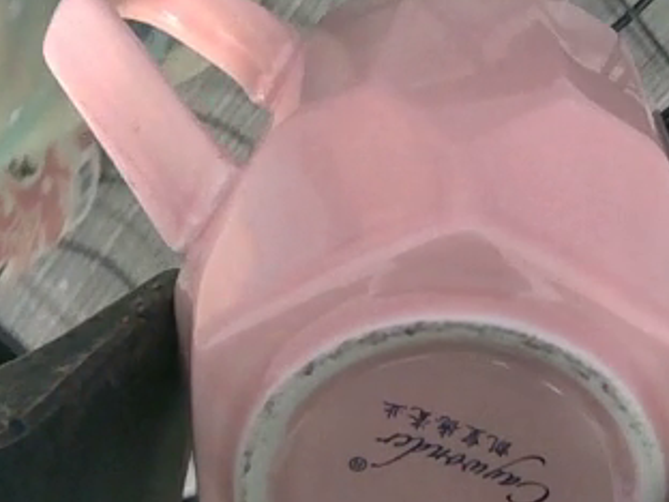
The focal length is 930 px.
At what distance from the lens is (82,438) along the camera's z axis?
10.5cm

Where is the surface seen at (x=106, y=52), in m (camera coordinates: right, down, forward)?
(-0.032, -0.028, 0.136)

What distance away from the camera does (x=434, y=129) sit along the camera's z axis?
0.368 feet

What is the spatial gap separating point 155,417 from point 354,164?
0.043 metres

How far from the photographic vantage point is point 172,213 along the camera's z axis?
0.130 metres

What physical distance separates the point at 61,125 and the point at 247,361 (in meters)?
0.119

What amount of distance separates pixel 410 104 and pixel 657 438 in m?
0.050

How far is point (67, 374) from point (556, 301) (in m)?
0.053

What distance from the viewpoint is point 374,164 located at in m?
0.111

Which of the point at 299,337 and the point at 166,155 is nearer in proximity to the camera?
the point at 299,337

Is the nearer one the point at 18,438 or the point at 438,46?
the point at 18,438

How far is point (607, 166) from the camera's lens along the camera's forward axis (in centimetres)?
11.5

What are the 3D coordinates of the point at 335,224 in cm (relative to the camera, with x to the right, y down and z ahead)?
(0.1, -0.3, 10.7)

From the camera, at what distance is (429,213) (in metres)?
0.103

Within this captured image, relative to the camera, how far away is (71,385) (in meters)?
0.104

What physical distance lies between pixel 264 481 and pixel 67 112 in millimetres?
122

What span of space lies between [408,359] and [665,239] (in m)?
0.038

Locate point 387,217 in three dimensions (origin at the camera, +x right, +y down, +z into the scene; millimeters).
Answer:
(6, -4, 105)

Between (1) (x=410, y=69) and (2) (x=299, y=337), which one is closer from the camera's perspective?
(2) (x=299, y=337)

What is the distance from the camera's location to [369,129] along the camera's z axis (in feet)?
0.376

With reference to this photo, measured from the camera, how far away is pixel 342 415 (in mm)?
103
